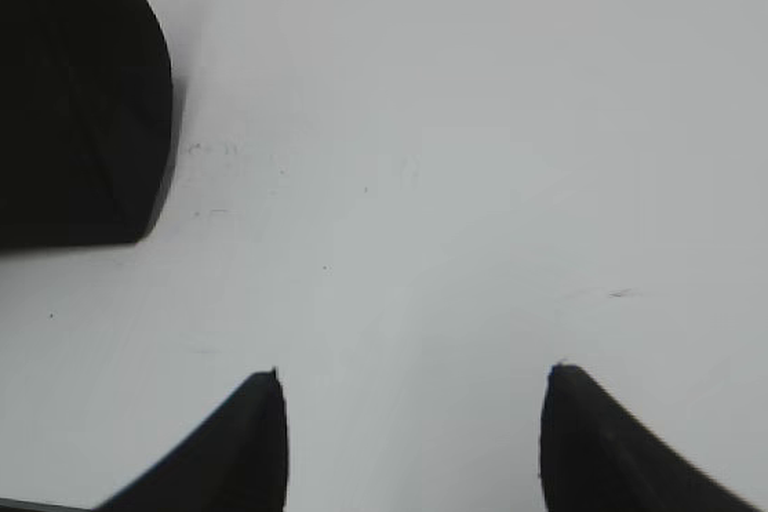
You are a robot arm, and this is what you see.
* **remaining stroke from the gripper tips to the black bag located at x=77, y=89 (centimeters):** 26.1
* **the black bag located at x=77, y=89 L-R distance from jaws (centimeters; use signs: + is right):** -16.8
